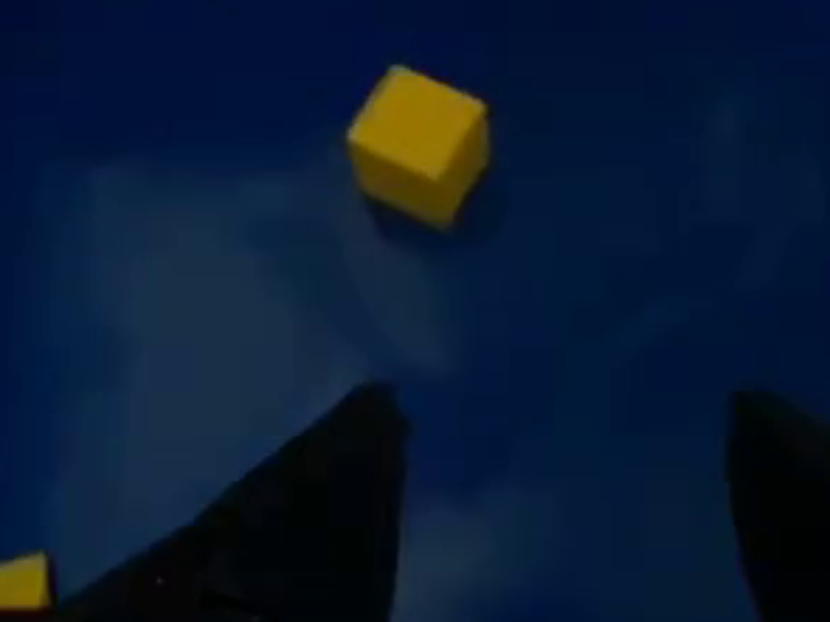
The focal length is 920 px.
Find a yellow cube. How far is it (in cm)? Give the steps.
Location: (417, 142)
Opposite edges: (354, 118), (483, 175)
Size in the image = √((483 − 354)² + (175 − 118)²) = 141 px
Real size ≈ 4.2 cm
Depth = focal length × real size / size in the image = 920 × 4.2 / 141 = 27.4 cm
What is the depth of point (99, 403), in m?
0.26
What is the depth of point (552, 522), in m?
0.24
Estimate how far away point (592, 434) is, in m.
0.25
